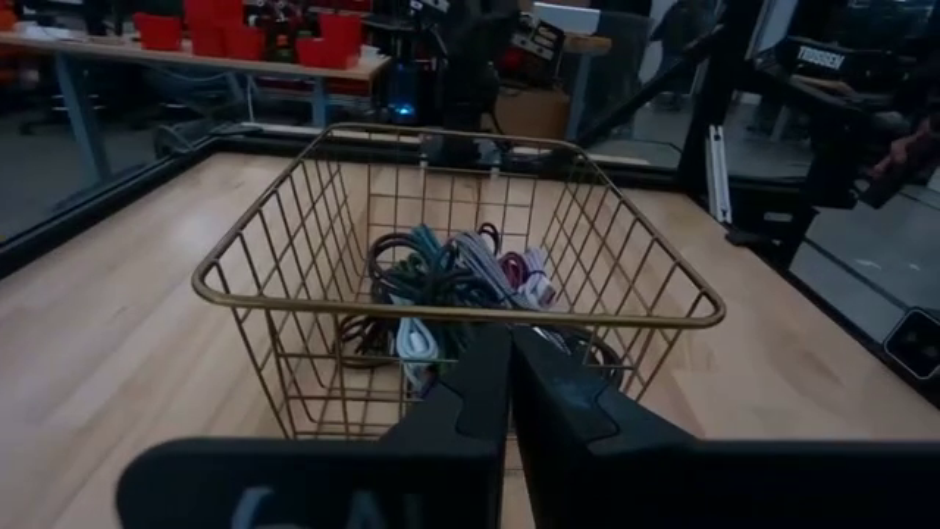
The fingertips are 16.1 centimeters off the work surface.
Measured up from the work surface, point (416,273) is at 4.9 centimeters.
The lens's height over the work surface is 23.1 centimeters.
